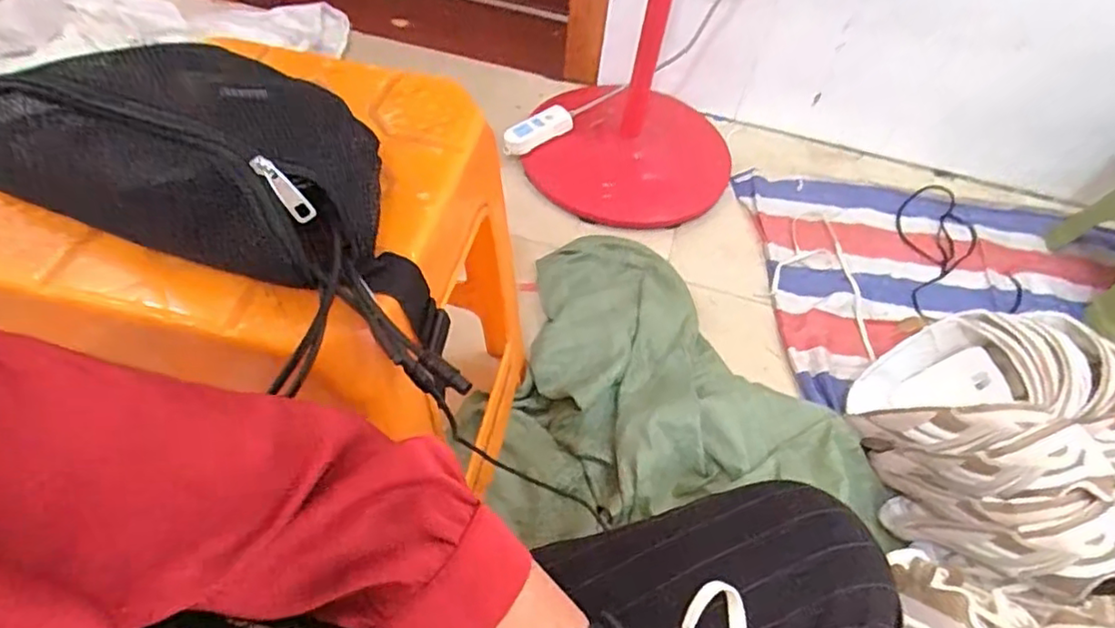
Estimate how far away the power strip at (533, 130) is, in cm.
128.7
